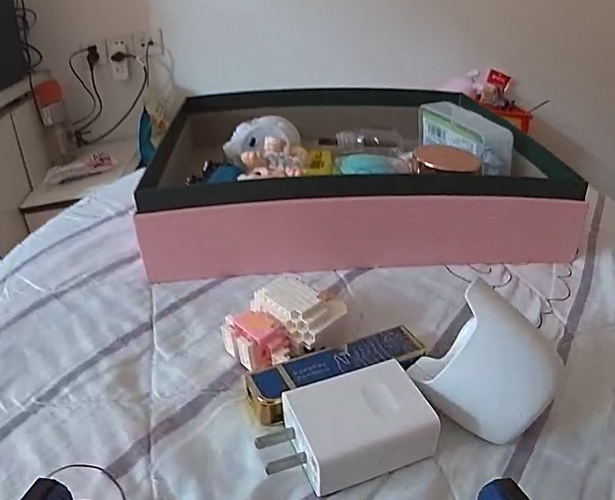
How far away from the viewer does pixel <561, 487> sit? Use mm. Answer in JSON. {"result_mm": 156}
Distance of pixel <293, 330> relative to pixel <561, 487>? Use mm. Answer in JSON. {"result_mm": 135}
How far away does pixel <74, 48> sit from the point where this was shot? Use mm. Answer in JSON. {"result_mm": 1278}
